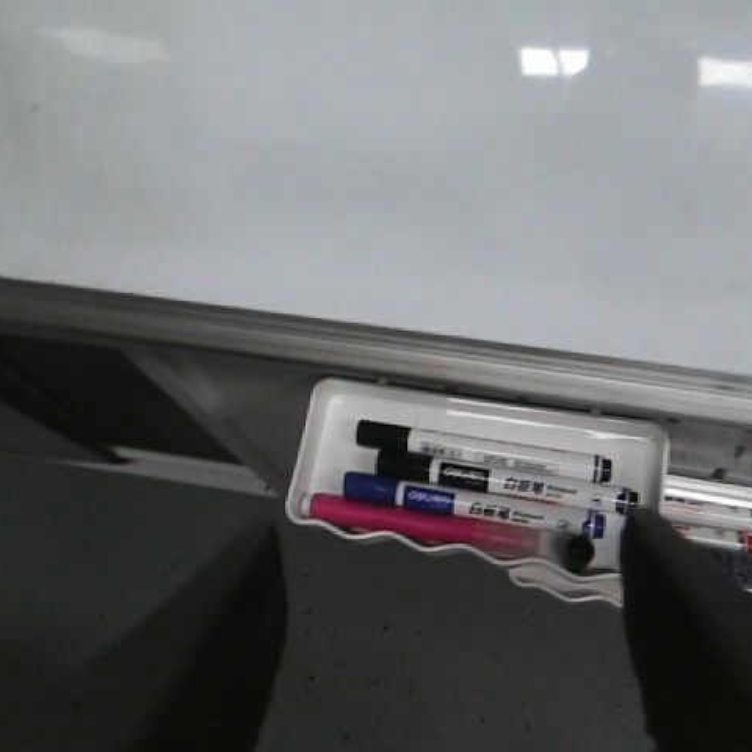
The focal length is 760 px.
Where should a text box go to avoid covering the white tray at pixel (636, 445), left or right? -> Left.
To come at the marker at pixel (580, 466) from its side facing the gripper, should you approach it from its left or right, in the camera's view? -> Left.
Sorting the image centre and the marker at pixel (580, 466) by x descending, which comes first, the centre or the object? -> The object.
